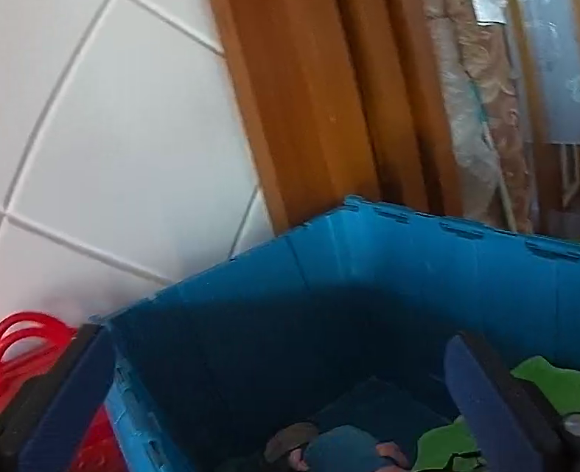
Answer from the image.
<question>Find the distance between point (138, 59) and the camera. Report lengths in inches. A rough figure will do. Digits only.</question>
<answer>27</answer>
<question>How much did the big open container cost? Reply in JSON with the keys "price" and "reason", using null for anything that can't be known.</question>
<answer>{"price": null, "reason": "The photo does not show what the container cost, so I can't tell."}</answer>
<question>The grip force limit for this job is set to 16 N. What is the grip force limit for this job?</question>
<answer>The grip force limit is 16 N.</answer>
<question>Between the green plush @ (566, 390) and the red bag @ (21, 364), which is at greater depth?</question>
<answer>red bag</answer>
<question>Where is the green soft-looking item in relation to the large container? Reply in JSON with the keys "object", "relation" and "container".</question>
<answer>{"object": "green soft-looking item", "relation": "in", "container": "large blue bin"}</answer>
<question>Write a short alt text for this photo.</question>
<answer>A gripper's view into an open blue bin holding a few soft-looking items, with a white wall and brown wood behind it.</answer>
